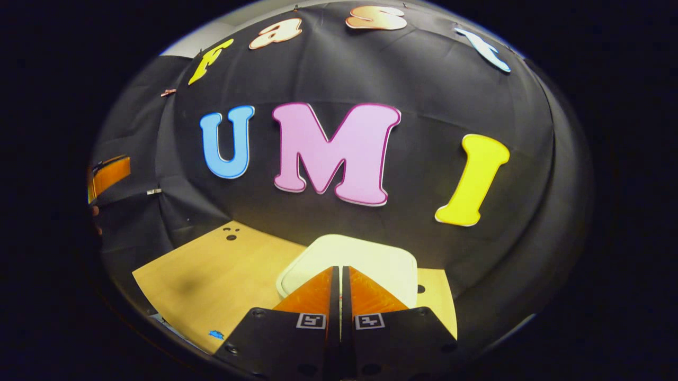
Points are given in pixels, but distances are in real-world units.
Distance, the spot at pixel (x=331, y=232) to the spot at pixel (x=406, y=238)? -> around 259 millimetres
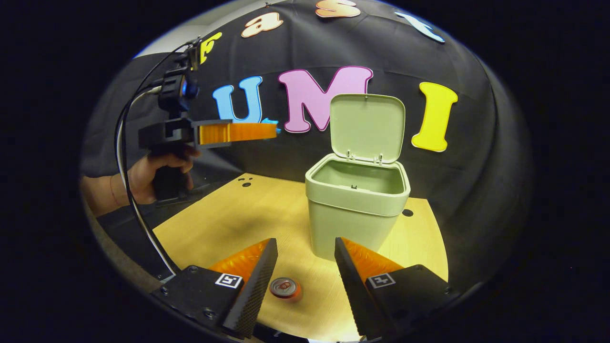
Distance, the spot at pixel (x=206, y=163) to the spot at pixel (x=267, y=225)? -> around 700 millimetres
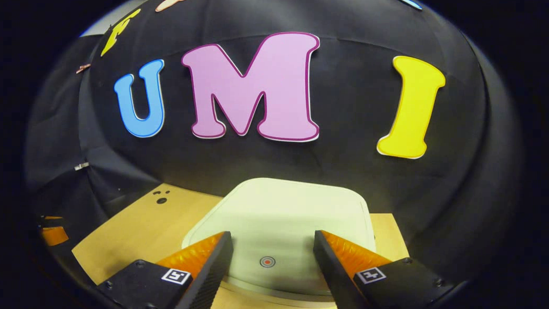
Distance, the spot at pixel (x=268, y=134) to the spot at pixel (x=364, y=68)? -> around 294 millimetres
